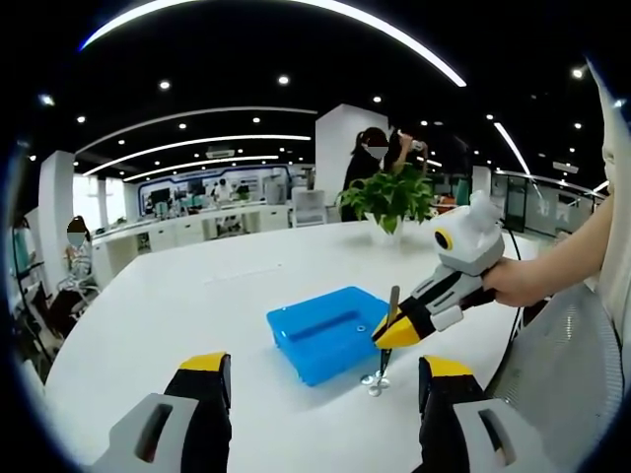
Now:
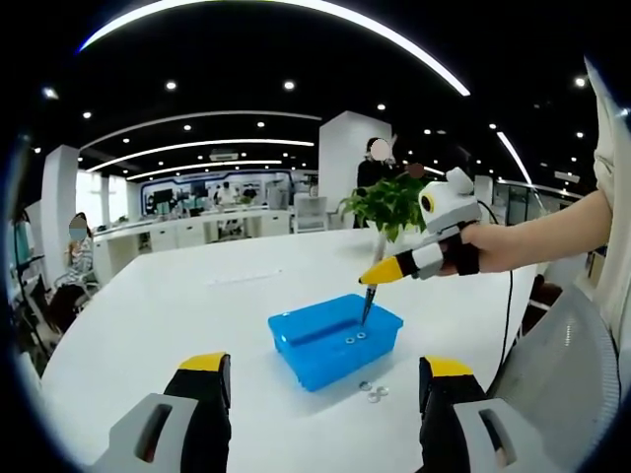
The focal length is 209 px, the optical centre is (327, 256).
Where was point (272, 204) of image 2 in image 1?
[270, 199]
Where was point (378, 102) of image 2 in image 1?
[373, 95]
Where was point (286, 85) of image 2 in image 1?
[280, 80]
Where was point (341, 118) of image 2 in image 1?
[337, 111]
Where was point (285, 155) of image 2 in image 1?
[282, 149]
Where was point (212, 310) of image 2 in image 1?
[211, 307]
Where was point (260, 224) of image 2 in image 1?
[259, 219]
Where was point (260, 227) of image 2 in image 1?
[259, 222]
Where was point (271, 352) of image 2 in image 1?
[271, 347]
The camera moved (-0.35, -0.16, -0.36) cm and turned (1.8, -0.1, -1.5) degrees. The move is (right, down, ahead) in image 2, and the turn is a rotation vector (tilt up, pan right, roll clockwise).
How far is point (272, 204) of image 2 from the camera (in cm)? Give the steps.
Match in image 1: (270, 199)
Lens distortion: small
Without the rotation = (270, 199) rotated by (-1.8, 0.1, 1.5) degrees = (272, 205)
Disparity in y = 205 − 204 = 1 px, too small to triangulate
Estimated depth ≈ 334.4 cm
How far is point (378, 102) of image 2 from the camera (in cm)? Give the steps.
Match in image 1: (373, 95)
Lens distortion: too large to triangulate
Estimated depth ≈ 260.0 cm
